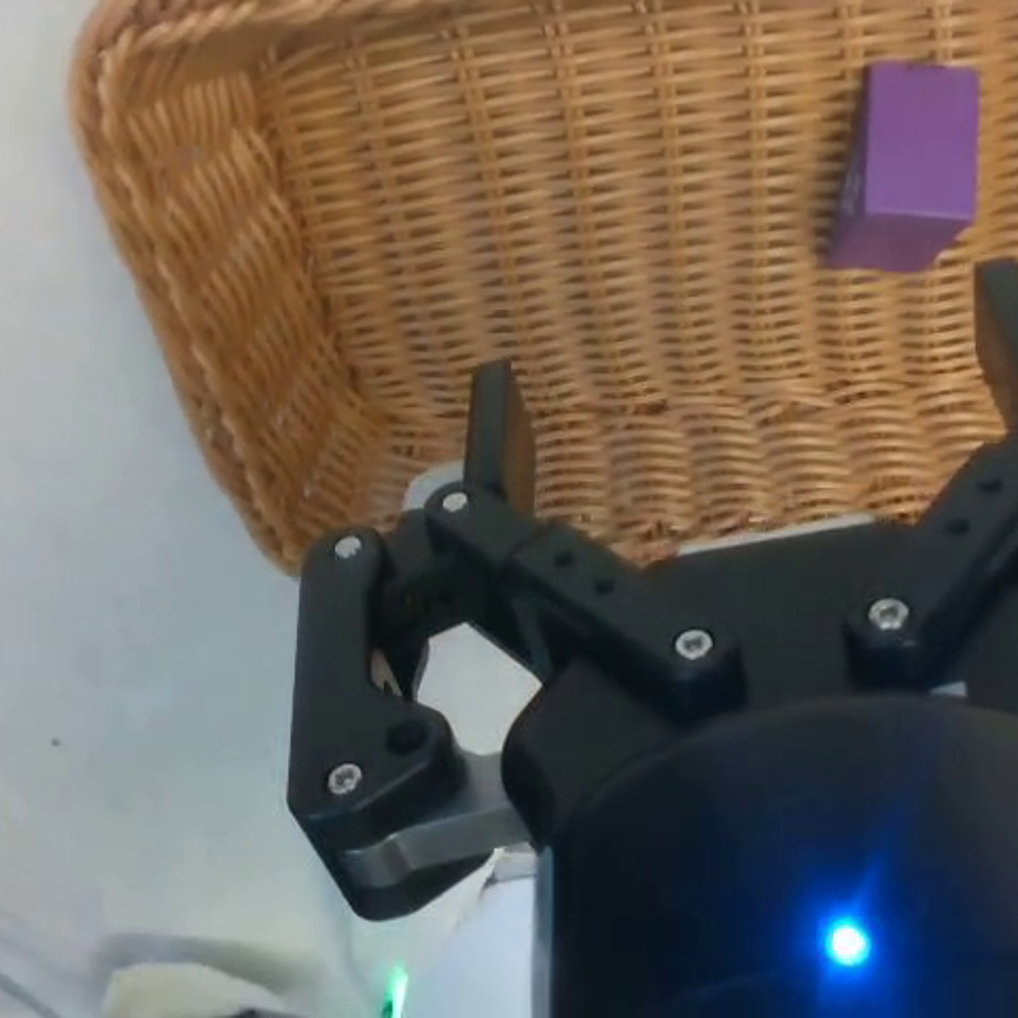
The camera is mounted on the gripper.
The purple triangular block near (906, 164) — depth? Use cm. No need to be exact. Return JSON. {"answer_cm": 34}
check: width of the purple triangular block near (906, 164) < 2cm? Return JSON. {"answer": false}
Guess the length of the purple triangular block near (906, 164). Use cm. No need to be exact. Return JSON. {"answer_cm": 6}
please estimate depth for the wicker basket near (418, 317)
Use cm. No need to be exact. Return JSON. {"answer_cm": 40}
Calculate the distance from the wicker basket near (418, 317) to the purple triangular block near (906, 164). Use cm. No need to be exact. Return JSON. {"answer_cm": 15}
